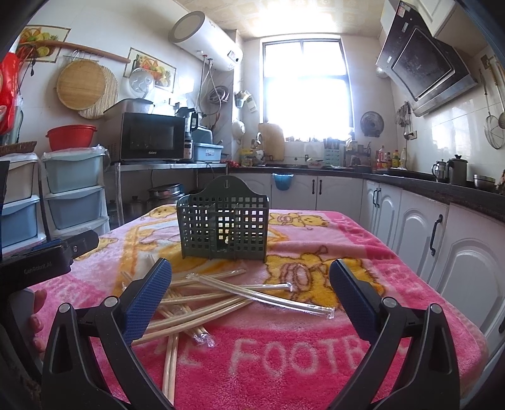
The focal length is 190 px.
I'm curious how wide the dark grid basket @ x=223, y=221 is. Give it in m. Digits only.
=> 0.175
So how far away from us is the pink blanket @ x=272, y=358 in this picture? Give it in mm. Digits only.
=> 151
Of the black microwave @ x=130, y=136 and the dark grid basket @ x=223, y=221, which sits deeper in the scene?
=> black microwave
